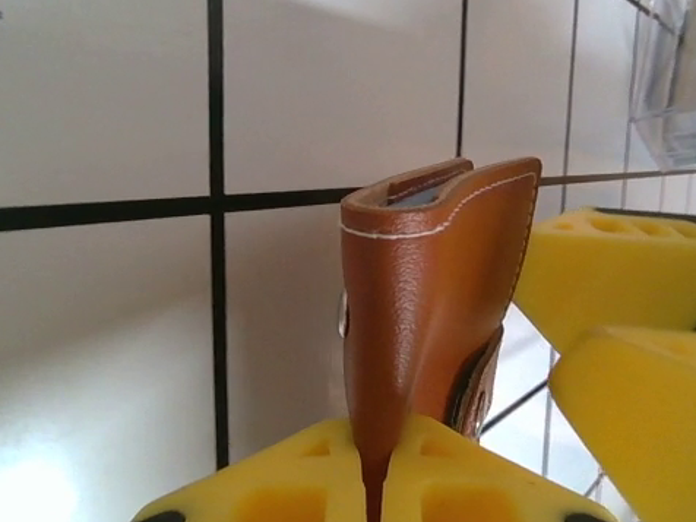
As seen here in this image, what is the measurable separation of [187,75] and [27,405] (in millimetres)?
67

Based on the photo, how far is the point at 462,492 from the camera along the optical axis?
0.071m

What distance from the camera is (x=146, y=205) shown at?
112 millimetres

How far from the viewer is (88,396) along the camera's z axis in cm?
10.9

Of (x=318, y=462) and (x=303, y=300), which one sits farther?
(x=303, y=300)

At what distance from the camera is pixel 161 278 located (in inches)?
4.61

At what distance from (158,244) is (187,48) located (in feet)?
0.129

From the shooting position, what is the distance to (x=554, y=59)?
0.805 feet

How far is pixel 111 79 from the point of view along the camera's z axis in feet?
0.339

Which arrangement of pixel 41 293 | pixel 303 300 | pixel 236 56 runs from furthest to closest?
pixel 303 300, pixel 236 56, pixel 41 293

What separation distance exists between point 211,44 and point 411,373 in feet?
0.263

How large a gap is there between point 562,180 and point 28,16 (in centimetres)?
23.5

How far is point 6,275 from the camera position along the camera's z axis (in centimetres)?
9.5

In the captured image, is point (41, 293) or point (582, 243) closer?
point (41, 293)

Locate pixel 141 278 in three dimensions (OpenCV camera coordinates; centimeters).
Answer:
(-4.0, 0.3, 11.4)

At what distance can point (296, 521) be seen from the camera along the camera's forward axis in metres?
0.074

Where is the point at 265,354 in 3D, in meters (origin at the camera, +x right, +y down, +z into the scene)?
(-0.020, 0.022, 0.141)

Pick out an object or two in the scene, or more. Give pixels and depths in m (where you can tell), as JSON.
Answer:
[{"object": "credit card", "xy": [414, 199]}, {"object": "card holder", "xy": [435, 294], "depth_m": 0.079}]
